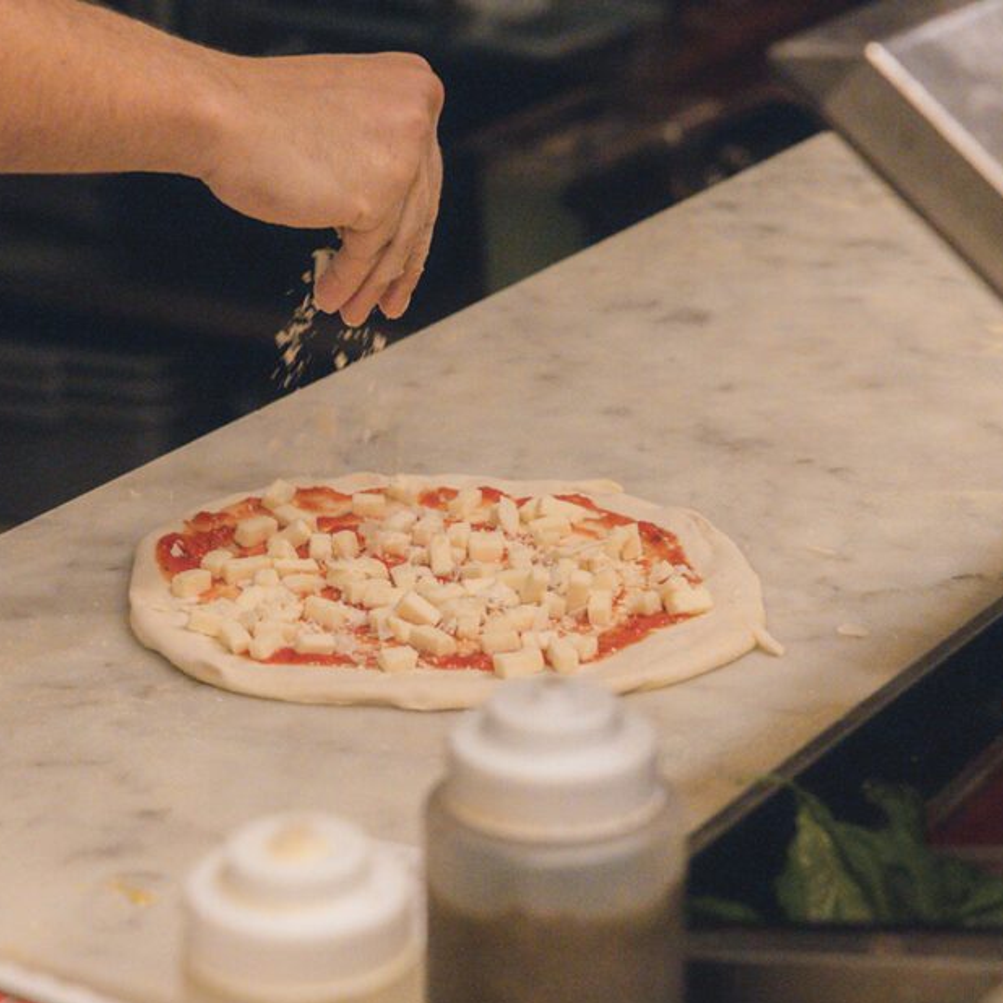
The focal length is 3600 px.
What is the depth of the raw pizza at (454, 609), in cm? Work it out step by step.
Edges: (127, 597), (766, 597)
True size ≈ 25.8 cm
Size in the image = 766 − 127 = 639 px
Distance = focal length × true size ÷ size in the image = 3600 × 25.8 ÷ 639 = 145.4 cm
